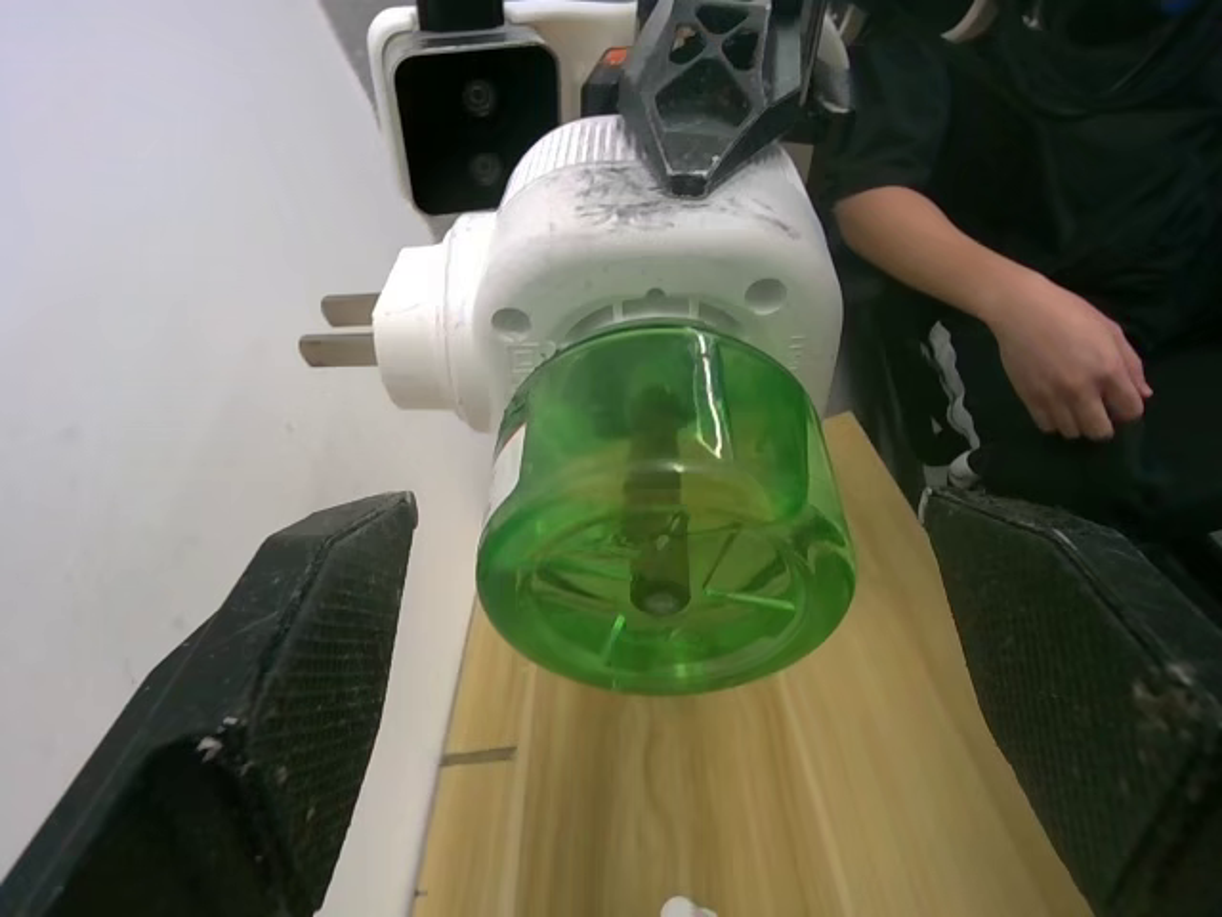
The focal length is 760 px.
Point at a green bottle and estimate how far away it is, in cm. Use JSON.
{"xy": [669, 553], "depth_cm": 9.0}
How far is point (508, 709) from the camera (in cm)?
43.7
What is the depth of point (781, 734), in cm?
35.5
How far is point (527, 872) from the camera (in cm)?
34.7
